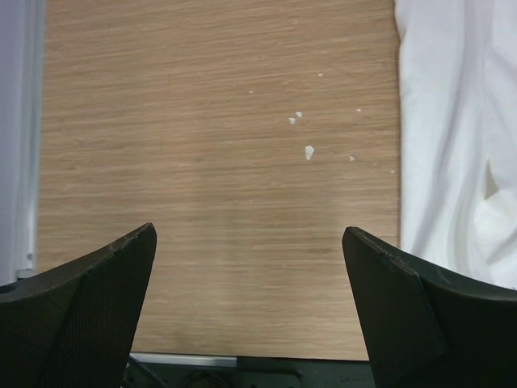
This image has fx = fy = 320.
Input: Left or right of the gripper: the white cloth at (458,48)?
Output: Right
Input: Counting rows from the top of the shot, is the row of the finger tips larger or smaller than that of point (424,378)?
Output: Smaller
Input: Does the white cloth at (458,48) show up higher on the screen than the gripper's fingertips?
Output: Yes
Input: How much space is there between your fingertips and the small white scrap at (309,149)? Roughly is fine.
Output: 9 in
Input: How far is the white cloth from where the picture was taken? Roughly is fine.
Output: 13 in
